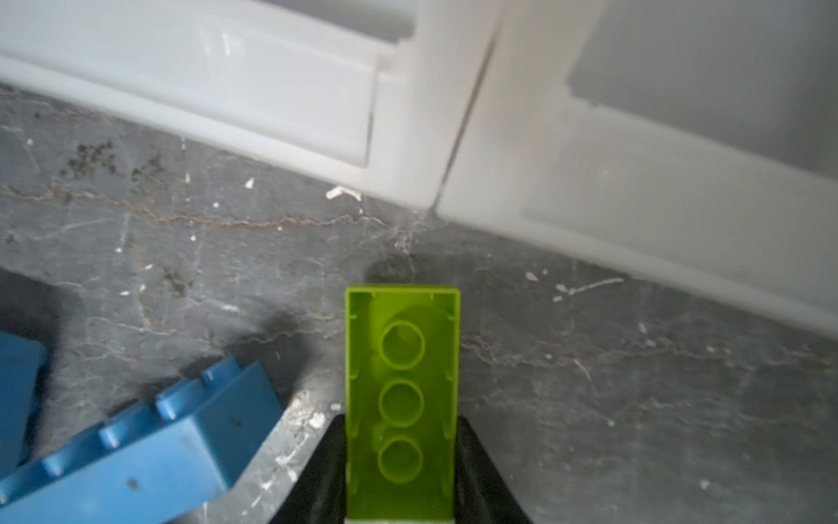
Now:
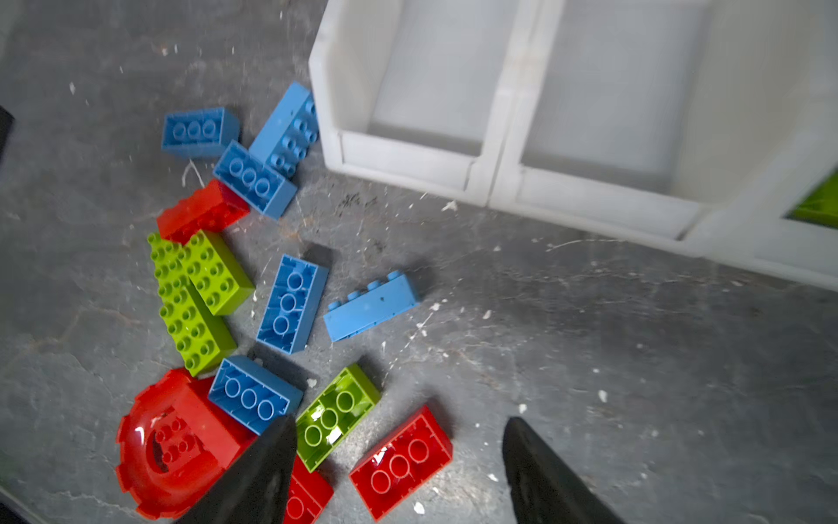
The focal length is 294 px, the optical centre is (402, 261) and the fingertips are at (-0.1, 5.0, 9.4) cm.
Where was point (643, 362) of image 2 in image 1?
[708, 511]
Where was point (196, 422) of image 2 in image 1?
out of view
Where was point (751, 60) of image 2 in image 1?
out of view
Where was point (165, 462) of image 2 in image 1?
out of view
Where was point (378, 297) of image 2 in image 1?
[124, 478]
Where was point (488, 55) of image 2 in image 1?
out of view
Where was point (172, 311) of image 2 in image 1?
out of view
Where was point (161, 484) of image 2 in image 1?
out of view
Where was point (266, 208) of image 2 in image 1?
out of view
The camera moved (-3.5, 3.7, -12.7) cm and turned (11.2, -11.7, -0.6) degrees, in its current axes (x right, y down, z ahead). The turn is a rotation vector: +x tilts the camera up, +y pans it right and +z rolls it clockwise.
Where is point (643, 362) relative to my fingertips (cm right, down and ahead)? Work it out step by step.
In image 1: (708, 511)
Lens distortion: small
With the camera's turn undone = (708, 511) rotated by (-11.2, 11.7, 0.6) degrees = (1001, 771)
Parallax in y = 771 - 362 = 409 px
Pixels from centre = 771 - 261 = 510 px
Depth = (focal length × move down - pixels from centre × move ahead) / parallax = (294 × 3.7 - 510 × (-12.7)) / 409 = (1087.8 - (-6477)) / 409 = 7564.8 / 409 = 18.5 cm
Right of the camera ≈ 15.3 cm
Down from the camera ≈ 5.9 cm
From the fingertips = (right, down, depth) - fingertips = (15.3, 5.9, 18.5) - (-0.1, 5.0, 9.4) = (15.4, 0.9, 9.1) cm
Would closing now pinch that exact spot? no
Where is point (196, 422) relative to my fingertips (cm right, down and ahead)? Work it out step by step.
In image 1: out of view, so can't triangulate
Depth by eye ≈ 21.4 cm
Right of the camera ≈ -15.1 cm
Down from the camera ≈ 11.0 cm
From the fingertips = (right, down, depth) - fingertips = (-15.1, 11.0, 21.4) - (-0.1, 5.0, 9.4) = (-15.0, 6.0, 12.0) cm
Would closing now pinch that exact spot? no
